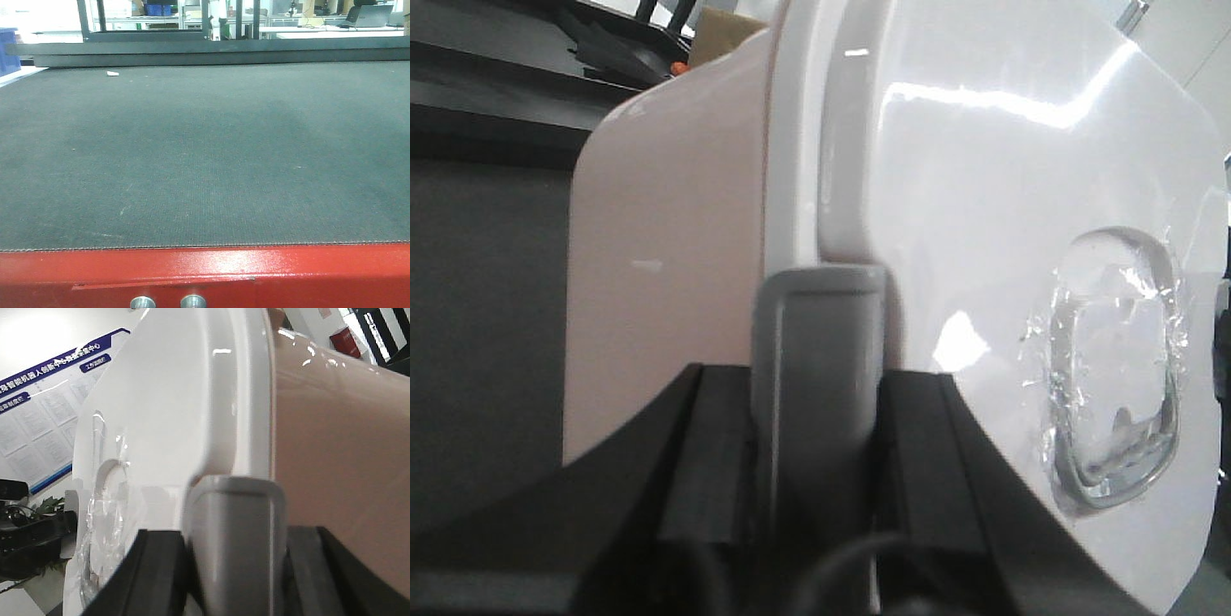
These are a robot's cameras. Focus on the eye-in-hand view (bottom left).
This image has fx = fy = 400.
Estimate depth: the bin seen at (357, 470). Around 17.6 cm.
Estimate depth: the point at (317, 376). Around 17.2 cm.
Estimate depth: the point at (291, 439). Around 15.2 cm.
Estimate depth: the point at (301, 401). Around 15.6 cm.
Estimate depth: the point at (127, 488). Around 20.7 cm.
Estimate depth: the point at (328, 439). Around 16.5 cm.
